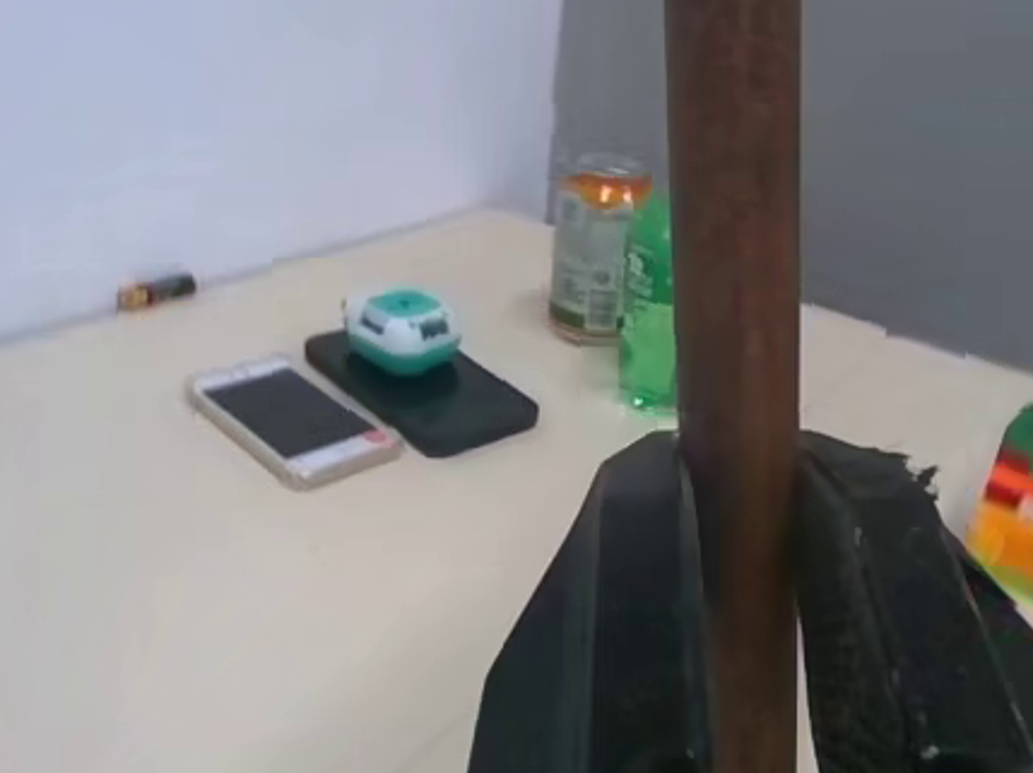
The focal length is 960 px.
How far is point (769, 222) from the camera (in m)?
0.088
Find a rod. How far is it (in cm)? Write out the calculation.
Location: (730, 157)
Edge pixels: (680, 373), (798, 373)
Apparent size = 798 - 680 = 118 px
Actual size: about 1.1 cm
Depth = focal length * actual size / apparent size = 960 * 1.1 / 118 = 8.9 cm
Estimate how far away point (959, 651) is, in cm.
6.6
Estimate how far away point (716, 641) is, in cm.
9.6
